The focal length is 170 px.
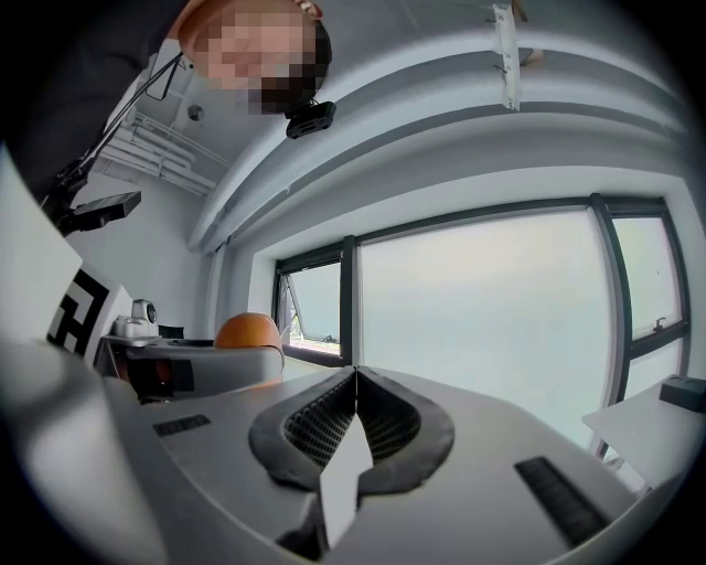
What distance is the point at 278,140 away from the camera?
580mm

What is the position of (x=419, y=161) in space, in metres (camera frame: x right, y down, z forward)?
(0.303, -0.580, 0.672)

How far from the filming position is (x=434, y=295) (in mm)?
889

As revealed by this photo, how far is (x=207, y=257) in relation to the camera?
1.74 metres

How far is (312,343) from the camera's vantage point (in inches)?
60.02

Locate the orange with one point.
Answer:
(247, 331)

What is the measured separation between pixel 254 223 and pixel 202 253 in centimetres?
115.7

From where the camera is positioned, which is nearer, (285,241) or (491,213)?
(491,213)

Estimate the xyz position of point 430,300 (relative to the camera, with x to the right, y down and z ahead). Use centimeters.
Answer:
(41.9, 10.4, 89.6)

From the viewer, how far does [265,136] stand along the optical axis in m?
0.55

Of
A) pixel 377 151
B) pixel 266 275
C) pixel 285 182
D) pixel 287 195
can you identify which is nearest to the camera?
pixel 377 151

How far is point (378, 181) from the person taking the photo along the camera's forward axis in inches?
30.59

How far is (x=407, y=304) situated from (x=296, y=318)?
118.2cm

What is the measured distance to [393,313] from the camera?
3.275 feet

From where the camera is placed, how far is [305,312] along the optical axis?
1.58 m

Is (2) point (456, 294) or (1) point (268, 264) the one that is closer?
(2) point (456, 294)

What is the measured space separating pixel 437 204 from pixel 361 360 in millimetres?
1019

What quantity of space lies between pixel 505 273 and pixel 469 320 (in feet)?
1.05
